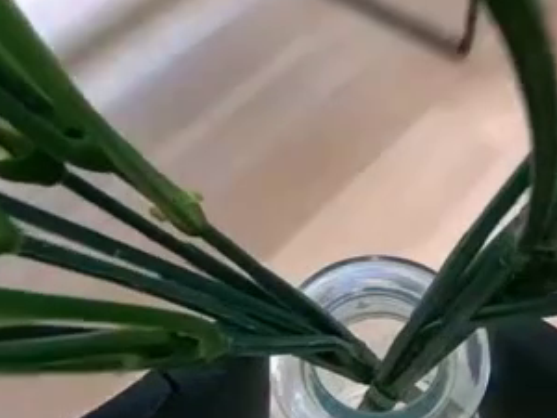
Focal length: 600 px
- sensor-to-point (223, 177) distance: 12.1 in
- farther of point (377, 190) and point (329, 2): point (329, 2)
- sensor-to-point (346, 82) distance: 13.2 in
